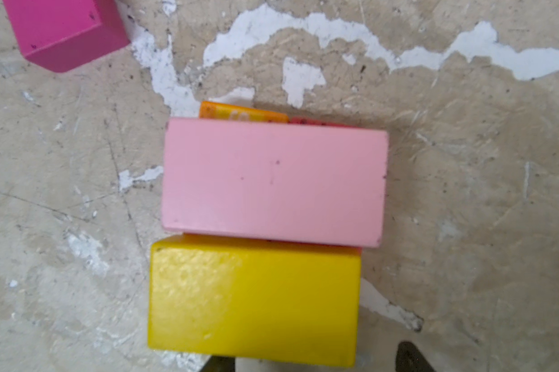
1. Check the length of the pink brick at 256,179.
0.059 m.
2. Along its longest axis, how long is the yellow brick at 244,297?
0.057 m.
